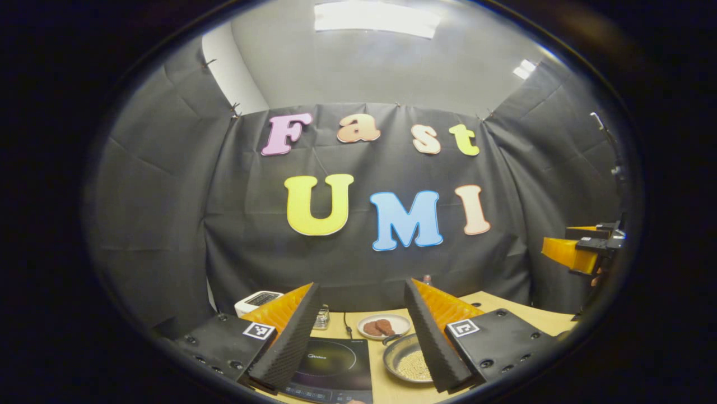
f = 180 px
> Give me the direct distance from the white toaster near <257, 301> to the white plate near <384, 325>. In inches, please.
19.7in
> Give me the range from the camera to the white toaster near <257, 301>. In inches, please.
19.4in
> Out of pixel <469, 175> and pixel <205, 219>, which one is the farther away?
Pixel <469, 175>
